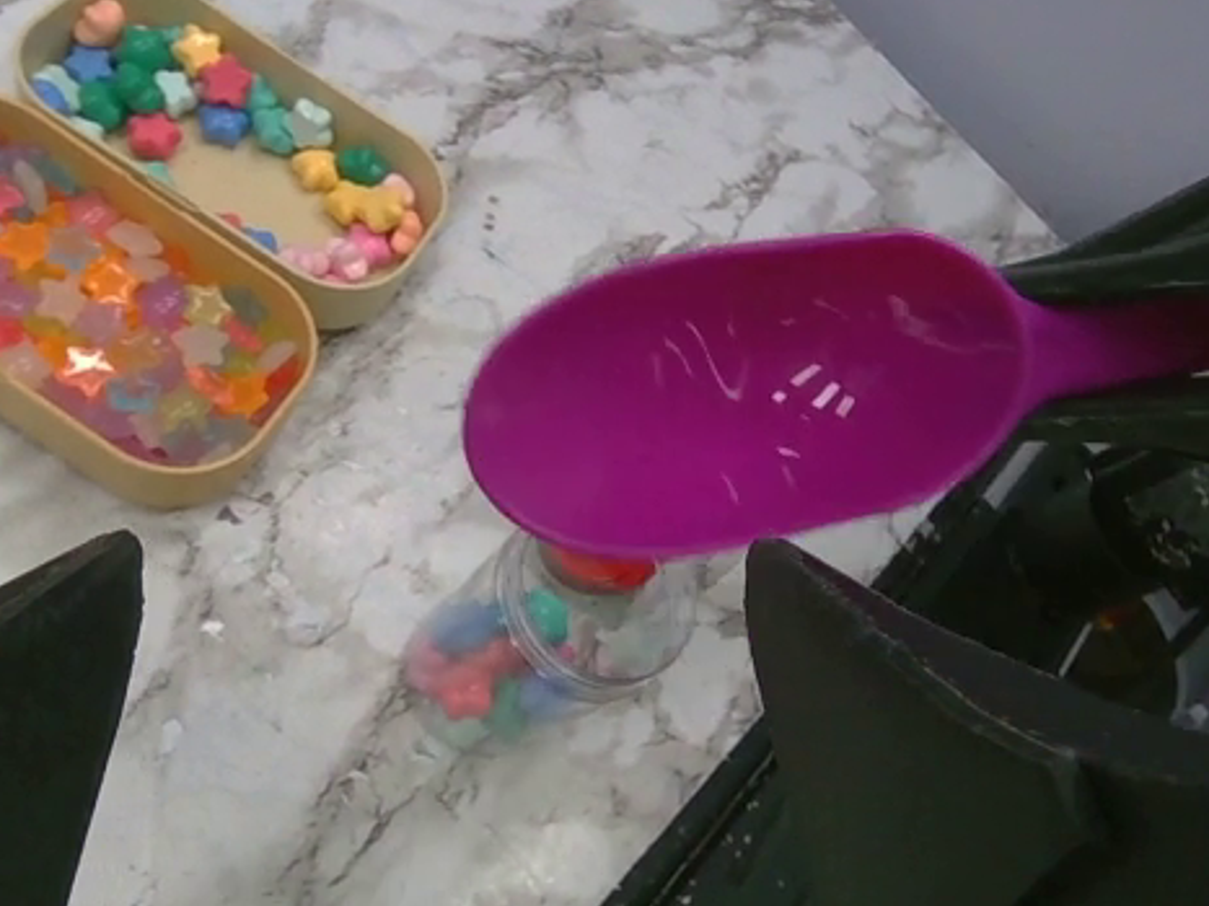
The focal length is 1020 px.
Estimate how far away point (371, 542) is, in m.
0.42
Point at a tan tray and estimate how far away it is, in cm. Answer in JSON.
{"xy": [159, 485], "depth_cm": 37.0}
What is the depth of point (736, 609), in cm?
47.3
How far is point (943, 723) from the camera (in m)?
0.09
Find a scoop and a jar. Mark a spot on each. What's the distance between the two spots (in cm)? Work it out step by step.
Scoop: pixel (695, 405), depth ≈ 19.1 cm
Jar: pixel (550, 632), depth ≈ 30.1 cm
Offset across the image ≈ 6.8 cm
Depth offset = 30.1 - 19.1 = 11.0 cm
Straight-line distance = √(offset across the image² + depth offset²) = √(6.8² + 11.0²) = 12.9 cm
